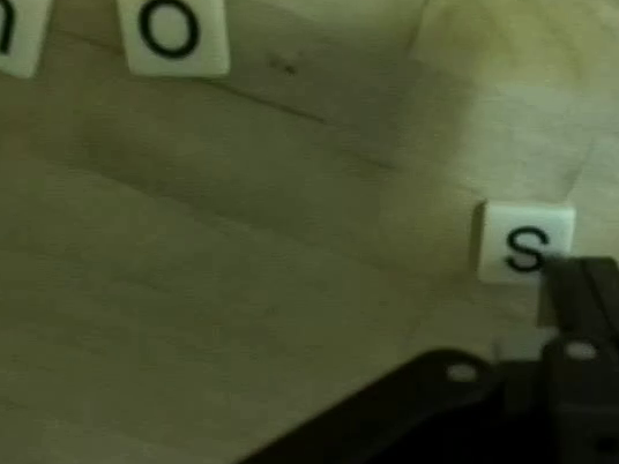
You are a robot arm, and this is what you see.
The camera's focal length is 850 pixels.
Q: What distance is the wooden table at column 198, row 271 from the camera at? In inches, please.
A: Seen from the camera, the wooden table at column 198, row 271 lies at a depth of 7.5 inches.
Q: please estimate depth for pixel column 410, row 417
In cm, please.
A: The distance between the lens and pixel column 410, row 417 is 10.8 centimetres.
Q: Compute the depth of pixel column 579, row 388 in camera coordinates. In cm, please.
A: The camera is separated from pixel column 579, row 388 by 11.2 centimetres.
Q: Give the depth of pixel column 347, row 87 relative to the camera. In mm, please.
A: The distance between the lens and pixel column 347, row 87 is 164 millimetres.
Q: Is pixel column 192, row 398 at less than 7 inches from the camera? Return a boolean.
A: False
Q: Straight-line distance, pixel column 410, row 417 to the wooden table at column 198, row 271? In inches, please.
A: The Euclidean distance from pixel column 410, row 417 to the wooden table at column 198, row 271 measures 3.6 inches.
